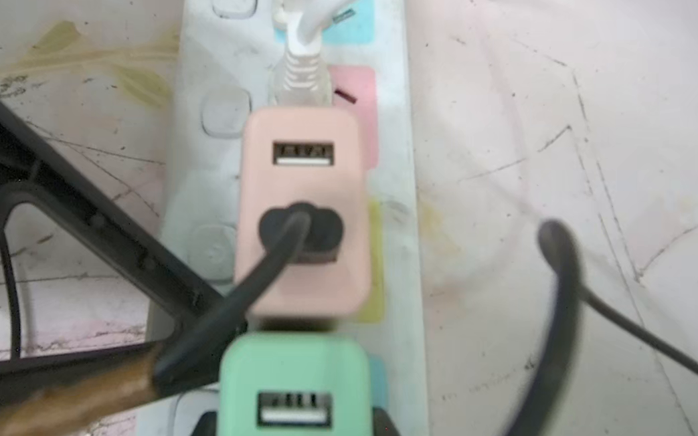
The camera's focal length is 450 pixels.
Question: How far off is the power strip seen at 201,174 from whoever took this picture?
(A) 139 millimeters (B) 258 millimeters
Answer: (A)

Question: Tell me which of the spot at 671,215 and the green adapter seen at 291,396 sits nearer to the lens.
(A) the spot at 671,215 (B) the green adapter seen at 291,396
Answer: (B)

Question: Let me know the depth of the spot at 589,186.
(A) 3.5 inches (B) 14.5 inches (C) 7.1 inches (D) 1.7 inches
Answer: (C)

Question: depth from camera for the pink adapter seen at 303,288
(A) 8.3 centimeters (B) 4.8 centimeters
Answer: (A)

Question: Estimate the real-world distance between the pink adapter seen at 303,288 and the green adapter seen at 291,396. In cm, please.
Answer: 1.7 centimeters.

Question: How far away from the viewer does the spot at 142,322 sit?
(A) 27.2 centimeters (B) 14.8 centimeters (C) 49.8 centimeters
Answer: (B)

